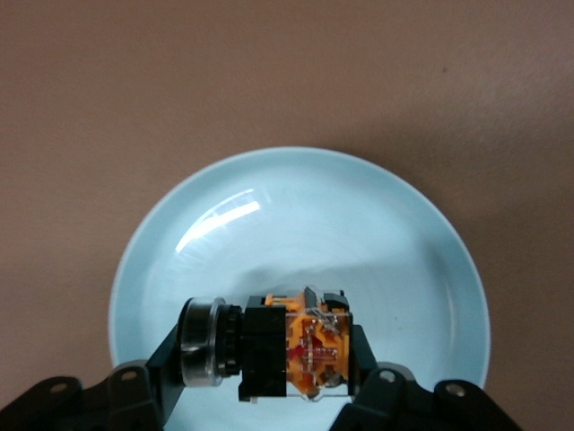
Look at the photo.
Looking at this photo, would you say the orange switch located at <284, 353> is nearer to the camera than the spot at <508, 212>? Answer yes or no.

yes

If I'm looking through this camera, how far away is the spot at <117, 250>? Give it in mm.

around 193 millimetres

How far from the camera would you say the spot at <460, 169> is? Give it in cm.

around 17.5 centimetres

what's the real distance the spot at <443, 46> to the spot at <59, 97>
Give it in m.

around 0.203 metres

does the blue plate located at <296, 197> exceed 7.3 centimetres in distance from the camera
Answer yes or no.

yes

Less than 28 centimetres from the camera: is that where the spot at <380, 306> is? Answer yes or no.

yes

